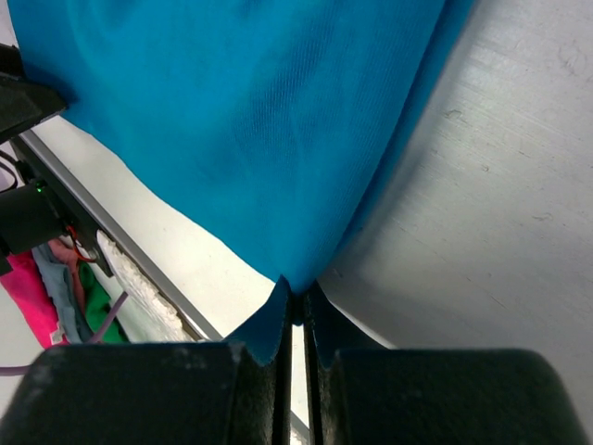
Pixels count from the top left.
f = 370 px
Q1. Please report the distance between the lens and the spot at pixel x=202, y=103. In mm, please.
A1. The depth is 120 mm.

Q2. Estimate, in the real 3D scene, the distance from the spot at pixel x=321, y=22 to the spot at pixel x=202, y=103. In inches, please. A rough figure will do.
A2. Straight line: 2 in.

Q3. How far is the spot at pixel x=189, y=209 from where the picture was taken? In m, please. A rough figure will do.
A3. That's 0.17 m.

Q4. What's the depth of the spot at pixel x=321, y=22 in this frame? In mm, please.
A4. Looks like 81 mm.

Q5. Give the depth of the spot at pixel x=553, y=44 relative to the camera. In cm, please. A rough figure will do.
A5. Around 6 cm.

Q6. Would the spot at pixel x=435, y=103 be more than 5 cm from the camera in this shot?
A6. yes

